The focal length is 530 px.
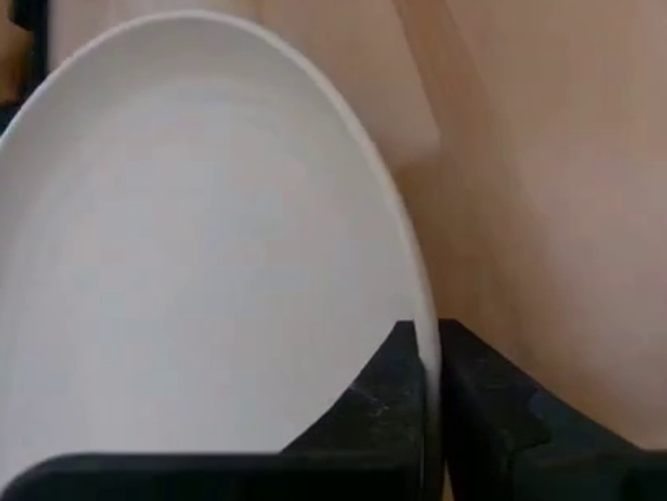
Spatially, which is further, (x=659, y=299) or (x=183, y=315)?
(x=183, y=315)

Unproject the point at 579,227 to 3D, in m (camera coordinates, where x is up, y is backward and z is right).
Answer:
(0.005, -0.114, 0.055)

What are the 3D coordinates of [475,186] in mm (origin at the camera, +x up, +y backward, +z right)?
(16, -134, 37)

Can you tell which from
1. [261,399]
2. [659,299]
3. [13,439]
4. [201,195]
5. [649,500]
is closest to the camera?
[649,500]

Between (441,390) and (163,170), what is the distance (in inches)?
5.14

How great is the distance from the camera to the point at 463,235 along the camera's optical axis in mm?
133

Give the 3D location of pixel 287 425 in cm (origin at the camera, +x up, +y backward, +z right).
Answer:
(-4.7, -14.5, -1.2)

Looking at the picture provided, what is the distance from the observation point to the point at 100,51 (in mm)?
171

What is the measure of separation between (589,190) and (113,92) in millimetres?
153

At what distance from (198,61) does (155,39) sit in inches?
0.53

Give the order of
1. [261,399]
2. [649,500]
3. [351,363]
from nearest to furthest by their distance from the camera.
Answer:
[649,500], [351,363], [261,399]

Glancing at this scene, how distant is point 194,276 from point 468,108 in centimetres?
10.0

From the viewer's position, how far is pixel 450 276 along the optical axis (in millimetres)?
133

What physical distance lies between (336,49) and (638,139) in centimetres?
10.5

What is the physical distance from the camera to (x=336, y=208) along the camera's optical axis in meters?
0.139

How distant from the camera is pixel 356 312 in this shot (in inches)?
5.24

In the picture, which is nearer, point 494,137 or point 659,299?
point 659,299

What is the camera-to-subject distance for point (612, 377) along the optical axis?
10.3 cm

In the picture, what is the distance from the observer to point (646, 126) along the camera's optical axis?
0.109 metres

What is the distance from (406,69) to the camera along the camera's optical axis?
157mm

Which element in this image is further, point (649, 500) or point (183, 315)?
point (183, 315)

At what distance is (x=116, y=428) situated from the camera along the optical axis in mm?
183

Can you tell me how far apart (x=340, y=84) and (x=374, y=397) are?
0.417 ft
